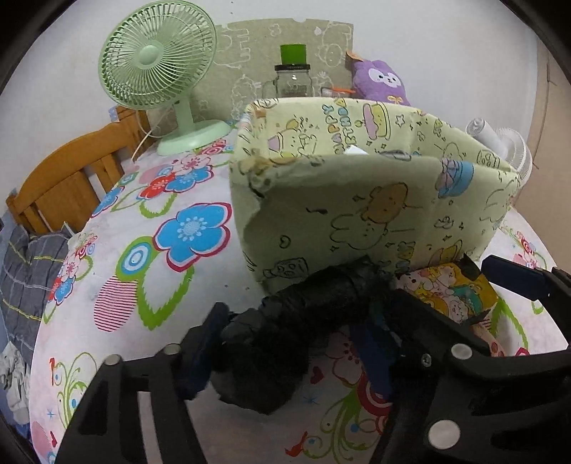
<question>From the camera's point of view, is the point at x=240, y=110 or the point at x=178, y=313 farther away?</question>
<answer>point at x=240, y=110</answer>
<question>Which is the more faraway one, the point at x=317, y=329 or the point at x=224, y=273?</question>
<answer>point at x=224, y=273</answer>
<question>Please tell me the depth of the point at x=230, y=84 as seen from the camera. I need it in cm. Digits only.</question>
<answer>42.3</answer>
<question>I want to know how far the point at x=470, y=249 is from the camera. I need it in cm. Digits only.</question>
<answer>12.6</answer>
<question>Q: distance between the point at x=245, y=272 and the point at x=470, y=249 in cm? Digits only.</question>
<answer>17.8</answer>
